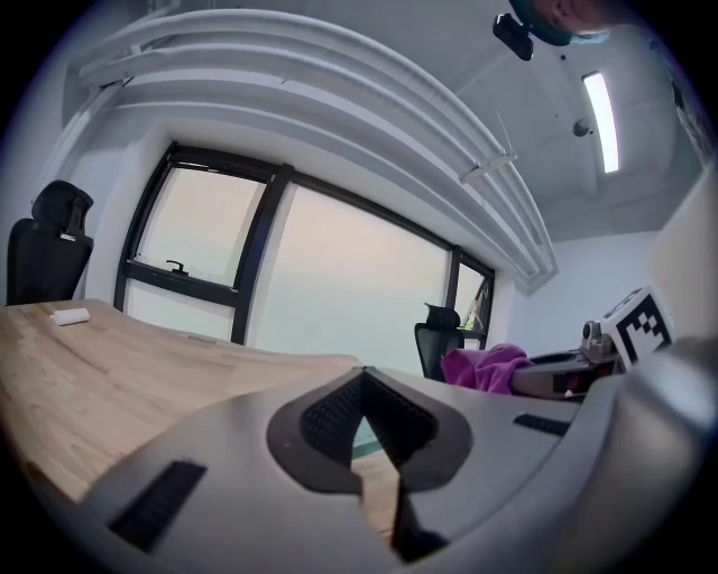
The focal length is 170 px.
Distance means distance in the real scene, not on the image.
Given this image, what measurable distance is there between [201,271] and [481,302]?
275.2 centimetres

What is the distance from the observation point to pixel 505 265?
1.630 meters

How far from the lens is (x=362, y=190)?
3.480 feet

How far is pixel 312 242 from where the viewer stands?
1.062 meters

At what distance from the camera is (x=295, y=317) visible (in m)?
1.013

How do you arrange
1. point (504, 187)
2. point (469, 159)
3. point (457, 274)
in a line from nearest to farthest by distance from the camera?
point (469, 159) → point (504, 187) → point (457, 274)

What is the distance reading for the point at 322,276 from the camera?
1086 millimetres

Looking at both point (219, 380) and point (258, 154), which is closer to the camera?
point (219, 380)

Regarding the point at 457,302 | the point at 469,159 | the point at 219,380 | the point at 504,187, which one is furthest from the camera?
the point at 457,302

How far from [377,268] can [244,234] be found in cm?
91.8

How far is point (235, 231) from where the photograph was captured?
85.1 centimetres

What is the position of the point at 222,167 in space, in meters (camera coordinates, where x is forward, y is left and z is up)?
(0.747, 0.842, 0.737)

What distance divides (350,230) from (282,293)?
0.629 meters

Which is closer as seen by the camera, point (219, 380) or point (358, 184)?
point (219, 380)

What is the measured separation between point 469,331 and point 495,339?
0.358 metres

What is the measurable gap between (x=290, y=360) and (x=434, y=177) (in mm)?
1395

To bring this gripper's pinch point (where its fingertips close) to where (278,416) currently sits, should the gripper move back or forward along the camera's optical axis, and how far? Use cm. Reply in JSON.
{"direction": "back", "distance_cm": 5.8}

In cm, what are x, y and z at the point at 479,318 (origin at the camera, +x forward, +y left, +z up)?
(186.8, -152.1, -41.0)

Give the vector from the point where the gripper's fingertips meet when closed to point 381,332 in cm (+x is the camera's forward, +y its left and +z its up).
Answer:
(114.3, -16.3, -29.4)

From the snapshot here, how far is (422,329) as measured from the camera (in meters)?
0.937

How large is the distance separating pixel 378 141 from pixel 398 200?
0.402m

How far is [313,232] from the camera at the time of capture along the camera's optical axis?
3.491 feet

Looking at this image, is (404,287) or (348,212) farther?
(404,287)

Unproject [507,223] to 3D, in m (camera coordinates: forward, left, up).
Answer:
(1.232, -1.383, 0.590)

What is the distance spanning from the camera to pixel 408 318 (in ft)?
4.446

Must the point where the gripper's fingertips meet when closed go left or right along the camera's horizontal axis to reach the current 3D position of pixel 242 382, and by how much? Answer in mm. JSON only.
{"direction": "left", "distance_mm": 305}

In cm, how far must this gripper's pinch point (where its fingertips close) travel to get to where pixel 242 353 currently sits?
60.8
